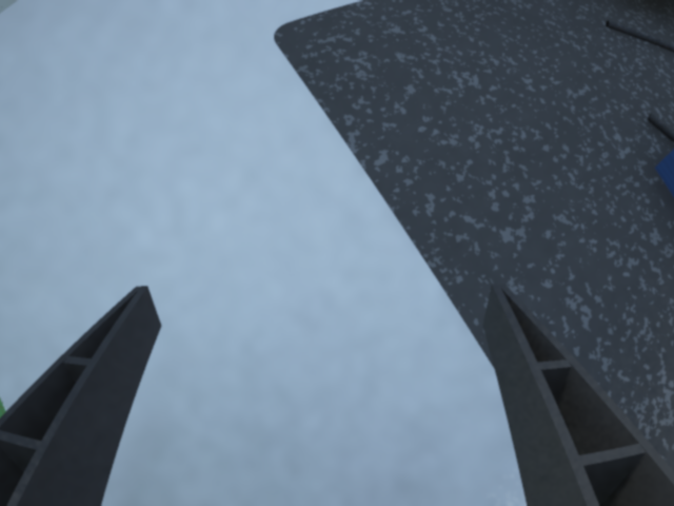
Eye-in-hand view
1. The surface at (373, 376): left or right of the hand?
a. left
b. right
b
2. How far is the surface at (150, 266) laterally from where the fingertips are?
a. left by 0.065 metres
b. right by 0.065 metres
a
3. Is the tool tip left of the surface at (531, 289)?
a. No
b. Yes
b
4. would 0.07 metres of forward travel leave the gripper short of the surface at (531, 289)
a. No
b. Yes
a
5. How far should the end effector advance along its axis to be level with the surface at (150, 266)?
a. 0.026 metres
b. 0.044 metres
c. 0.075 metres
b
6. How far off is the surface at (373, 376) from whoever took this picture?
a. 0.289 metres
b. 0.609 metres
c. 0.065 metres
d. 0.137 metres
d
